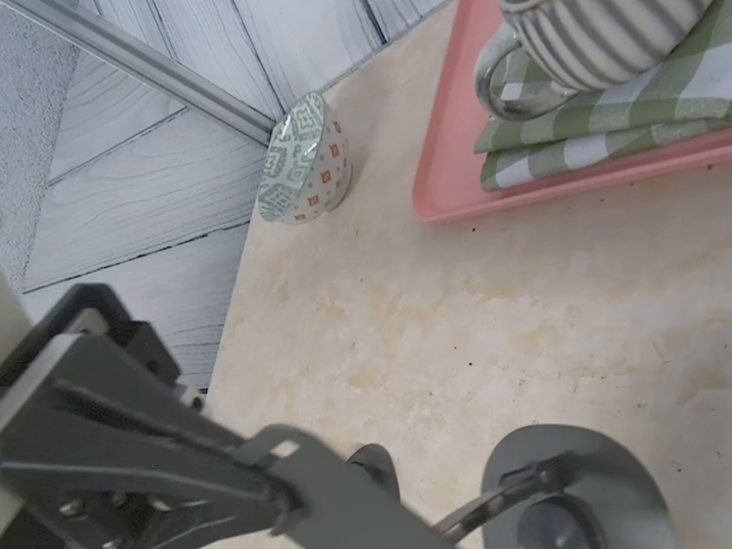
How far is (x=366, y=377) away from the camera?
449 millimetres

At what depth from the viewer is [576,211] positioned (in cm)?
33.9

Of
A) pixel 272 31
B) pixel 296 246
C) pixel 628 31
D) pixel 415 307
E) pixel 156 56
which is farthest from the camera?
pixel 156 56

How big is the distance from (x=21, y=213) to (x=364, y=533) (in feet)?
2.27

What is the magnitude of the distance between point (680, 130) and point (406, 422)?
0.22m

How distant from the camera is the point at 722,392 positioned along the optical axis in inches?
9.42

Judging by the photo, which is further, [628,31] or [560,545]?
[628,31]

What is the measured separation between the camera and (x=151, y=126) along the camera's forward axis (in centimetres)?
78.1

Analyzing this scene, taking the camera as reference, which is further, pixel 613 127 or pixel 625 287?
pixel 613 127

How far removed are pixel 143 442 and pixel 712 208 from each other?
26.1 cm

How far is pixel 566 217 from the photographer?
13.53 inches

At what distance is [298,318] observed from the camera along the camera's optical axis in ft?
1.87

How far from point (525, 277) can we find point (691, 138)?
4.10 inches

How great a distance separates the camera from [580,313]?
311 millimetres

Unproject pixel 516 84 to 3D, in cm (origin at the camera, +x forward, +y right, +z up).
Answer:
(36.0, 8.7, 9.7)

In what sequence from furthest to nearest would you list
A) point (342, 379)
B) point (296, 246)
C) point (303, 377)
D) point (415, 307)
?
point (296, 246)
point (303, 377)
point (342, 379)
point (415, 307)

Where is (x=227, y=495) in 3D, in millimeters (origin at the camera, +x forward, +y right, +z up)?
(140, -35, -53)

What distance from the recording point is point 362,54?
0.66m

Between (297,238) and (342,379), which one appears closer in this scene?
(342,379)

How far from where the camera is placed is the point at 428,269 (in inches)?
16.99

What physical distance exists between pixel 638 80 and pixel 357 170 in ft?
0.97

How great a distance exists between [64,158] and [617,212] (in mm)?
646

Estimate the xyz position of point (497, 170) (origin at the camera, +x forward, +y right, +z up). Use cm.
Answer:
(38.5, 8.3, 5.7)
